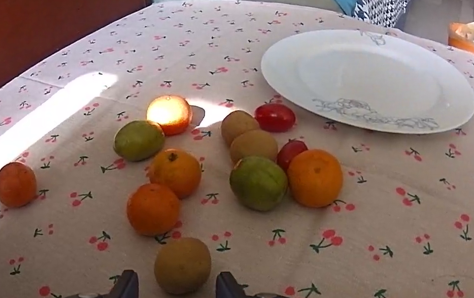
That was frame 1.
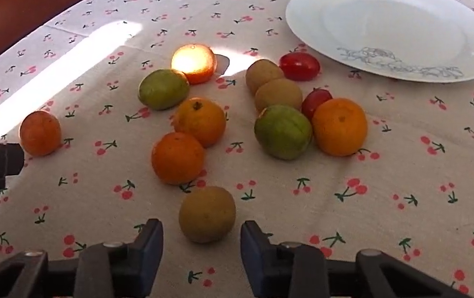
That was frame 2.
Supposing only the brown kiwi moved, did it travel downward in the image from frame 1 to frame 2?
No
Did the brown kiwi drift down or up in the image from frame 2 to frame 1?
Down
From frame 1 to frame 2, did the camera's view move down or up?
Down
